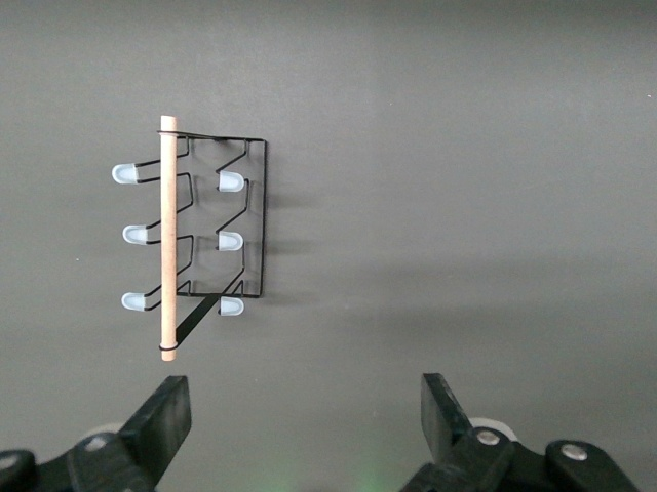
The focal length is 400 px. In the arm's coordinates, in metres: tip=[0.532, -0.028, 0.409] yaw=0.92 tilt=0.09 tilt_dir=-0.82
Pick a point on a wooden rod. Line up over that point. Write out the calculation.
Wooden rod: pixel (167, 125)
Where the gripper would land: (329, 242)
Error right in the image ≈ -0.145 m
Error up in the image ≈ 0.143 m
Image right, in the arm's axes = (cos(yaw), sin(yaw)) = (cos(0.92), sin(0.92)) = (0.606, 0.796)
Image up, in the arm's axes = (-sin(yaw), cos(yaw)) = (-0.796, 0.606)
Move = error right × image right + error up × image up = -0.145 × (0.606, 0.796) + 0.143 × (-0.796, 0.606) = (-0.202, -0.029) m
Target = tip + move = (0.532, -0.028) + (-0.202, -0.029) = (0.330, -0.057) m
Length of the move = √((-0.202)² + (-0.029)²) = 0.204 m
Already lined up (within 0.02 m)? 0.204 ≥ 0.02, so no
